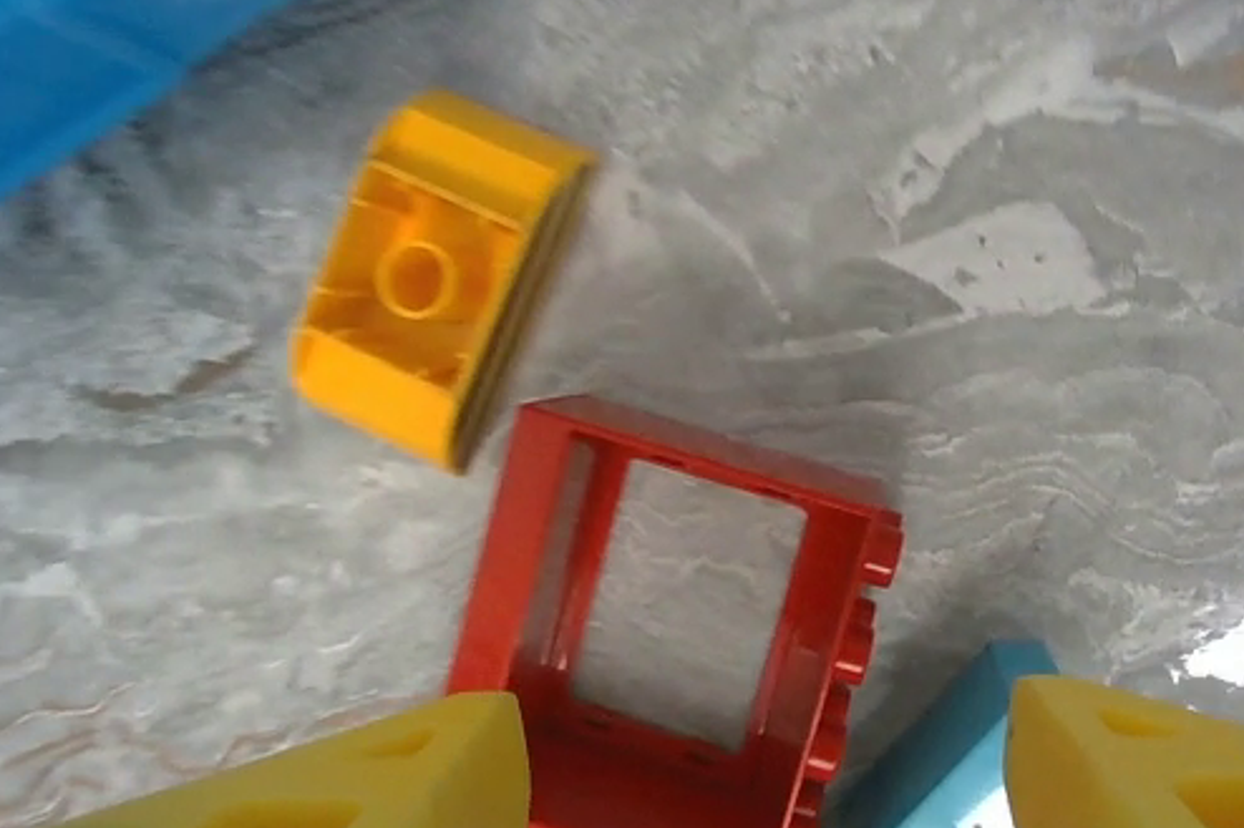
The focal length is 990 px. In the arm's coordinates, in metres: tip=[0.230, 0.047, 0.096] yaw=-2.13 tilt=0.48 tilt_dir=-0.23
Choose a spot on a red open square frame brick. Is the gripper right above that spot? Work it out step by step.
Red open square frame brick: at (829, 637)
Spot straight below the gripper: (825, 596)
Error right in the picture ≈ 0.001 m
Error up in the picture ≈ -0.007 m
Picture right, in the arm's axes = (cos(yaw), sin(yaw)) = (cos(-2.13), sin(-2.13)) = (-0.531, -0.848)
Picture up, in the arm's axes = (-sin(yaw), cos(yaw)) = (0.848, -0.531)
Move = error right × picture right + error up × picture up = 0.001 × (-0.531, -0.848) + (-0.007) × (0.848, -0.531) = (-0.006, 0.003) m
New position = tip + move = (0.230, 0.047) + (-0.006, 0.003) = (0.224, 0.050) m
Distance to move = √((-0.006)² + 0.003²) = 0.007 m
Lined up (within 0.02 m)? 0.007 < 0.02, so yes
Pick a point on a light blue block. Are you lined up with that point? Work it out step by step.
Light blue block: at (927, 824)
Spot straight below the gripper: (825, 596)
Error right in the picture ≈ 0.014 m
Error up in the picture ≈ -0.032 m
Picture right, in the arm's axes = (cos(yaw), sin(yaw)) = (cos(-2.13), sin(-2.13)) = (-0.531, -0.848)
Picture up, in the arm's axes = (-sin(yaw), cos(yaw)) = (0.848, -0.531)
Move = error right × picture right + error up × picture up = 0.014 × (-0.531, -0.848) + (-0.032) × (0.848, -0.531) = (-0.035, 0.005) m
New position = tip + move = (0.230, 0.047) + (-0.035, 0.005) = (0.195, 0.052) m
Distance to move = √((-0.035)² + 0.005²) = 0.035 m
Lined up (within 0.02 m)? 0.035 ≥ 0.02, so no
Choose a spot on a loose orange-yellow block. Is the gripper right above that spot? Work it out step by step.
Loose orange-yellow block: at (424, 268)
Spot straight below the gripper: (825, 596)
Error right in the picture ≈ -0.066 m
Error up in the picture ≈ 0.053 m
Picture right, in the arm's axes = (cos(yaw), sin(yaw)) = (cos(-2.13), sin(-2.13)) = (-0.531, -0.848)
Picture up, in the arm's axes = (-sin(yaw), cos(yaw)) = (0.848, -0.531)
Move = error right × picture right + error up × picture up = -0.066 × (-0.531, -0.848) + 0.053 × (0.848, -0.531) = (0.080, 0.028) m
New position = tip + move = (0.230, 0.047) + (0.080, 0.028) = (0.310, 0.075) m
Distance to move = √(0.080² + 0.028²) = 0.085 m
Lined up (within 0.02 m)? 0.085 ≥ 0.02, so no
